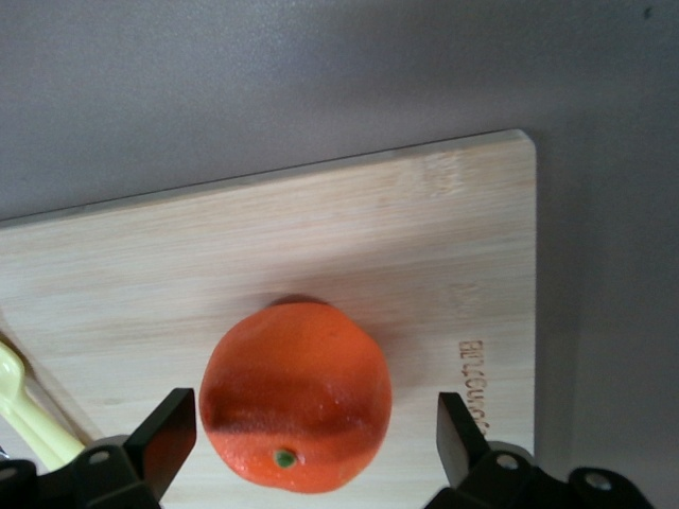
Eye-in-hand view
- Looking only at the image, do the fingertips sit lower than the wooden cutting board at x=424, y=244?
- Yes.
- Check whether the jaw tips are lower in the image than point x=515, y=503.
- No.
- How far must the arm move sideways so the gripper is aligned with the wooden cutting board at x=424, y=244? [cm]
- The lateral move that lines the hand up with the wooden cutting board at x=424, y=244 is 4 cm right.
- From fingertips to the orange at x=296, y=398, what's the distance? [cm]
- The separation between the fingertips and the orange at x=296, y=398 measures 3 cm.
